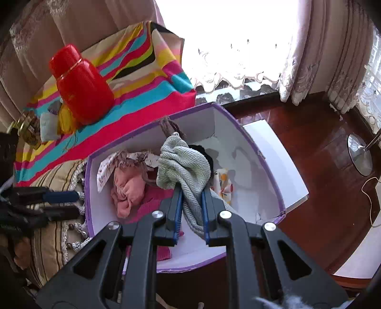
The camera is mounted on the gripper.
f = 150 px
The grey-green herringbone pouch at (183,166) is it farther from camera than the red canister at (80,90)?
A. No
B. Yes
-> A
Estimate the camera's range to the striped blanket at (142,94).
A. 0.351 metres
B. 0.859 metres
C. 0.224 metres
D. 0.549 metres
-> A
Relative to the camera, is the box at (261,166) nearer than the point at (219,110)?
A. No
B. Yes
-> B
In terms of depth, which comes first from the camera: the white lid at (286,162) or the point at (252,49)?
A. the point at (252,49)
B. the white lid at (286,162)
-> B
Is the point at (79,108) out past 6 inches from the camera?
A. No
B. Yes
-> B
